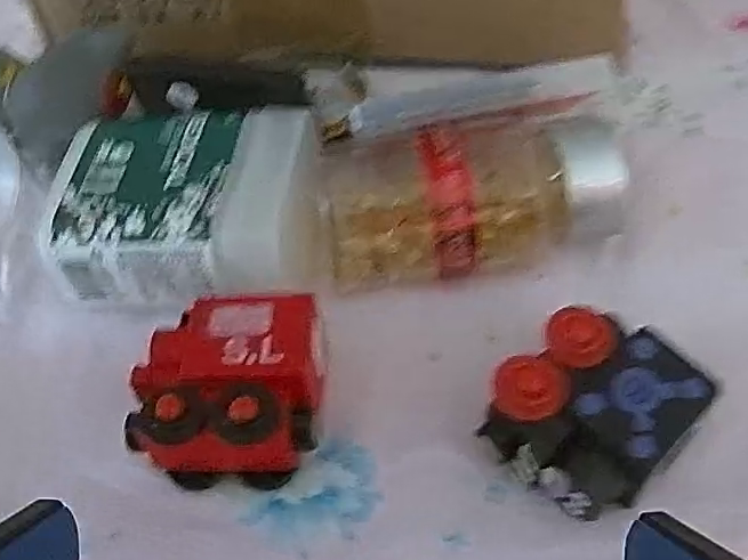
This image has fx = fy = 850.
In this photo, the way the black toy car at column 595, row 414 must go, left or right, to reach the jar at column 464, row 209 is left.
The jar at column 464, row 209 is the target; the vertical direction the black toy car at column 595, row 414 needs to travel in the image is up.
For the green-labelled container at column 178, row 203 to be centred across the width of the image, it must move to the right.
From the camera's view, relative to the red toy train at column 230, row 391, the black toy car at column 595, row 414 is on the right.
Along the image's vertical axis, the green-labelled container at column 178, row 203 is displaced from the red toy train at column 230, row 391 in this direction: up.
